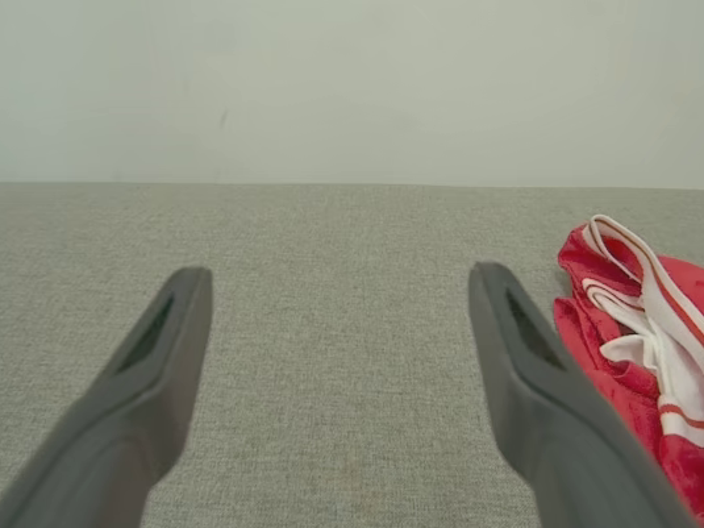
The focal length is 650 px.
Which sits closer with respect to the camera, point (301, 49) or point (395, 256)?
point (395, 256)

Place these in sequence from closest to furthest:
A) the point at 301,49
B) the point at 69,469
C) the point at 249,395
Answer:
the point at 69,469 < the point at 249,395 < the point at 301,49

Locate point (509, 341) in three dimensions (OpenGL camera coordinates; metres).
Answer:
(0.022, -0.011, -0.090)

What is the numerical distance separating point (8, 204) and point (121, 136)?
0.231 m

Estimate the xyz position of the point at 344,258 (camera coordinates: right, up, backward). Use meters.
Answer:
(-0.004, 0.003, -0.371)

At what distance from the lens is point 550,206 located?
1.492 feet

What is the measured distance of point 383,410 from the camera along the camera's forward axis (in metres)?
0.270

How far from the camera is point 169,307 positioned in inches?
3.86

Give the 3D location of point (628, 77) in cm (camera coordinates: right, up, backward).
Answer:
(26.5, 17.9, -60.2)

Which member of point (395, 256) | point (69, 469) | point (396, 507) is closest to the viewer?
point (69, 469)

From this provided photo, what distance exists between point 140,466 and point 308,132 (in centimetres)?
58.2

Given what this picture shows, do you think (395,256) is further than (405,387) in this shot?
Yes

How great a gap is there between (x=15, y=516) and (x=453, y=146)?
0.610 metres

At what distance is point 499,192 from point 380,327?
0.199 metres

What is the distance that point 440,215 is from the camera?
0.427 meters

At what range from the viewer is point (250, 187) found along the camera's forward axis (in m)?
0.467

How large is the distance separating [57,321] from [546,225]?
0.295 meters

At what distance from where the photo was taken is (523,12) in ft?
1.890

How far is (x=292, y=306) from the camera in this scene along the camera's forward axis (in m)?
0.326

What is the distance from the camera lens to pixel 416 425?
263 millimetres

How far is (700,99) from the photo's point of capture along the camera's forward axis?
611 millimetres

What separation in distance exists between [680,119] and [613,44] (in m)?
0.107

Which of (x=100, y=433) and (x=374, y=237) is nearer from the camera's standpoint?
(x=100, y=433)
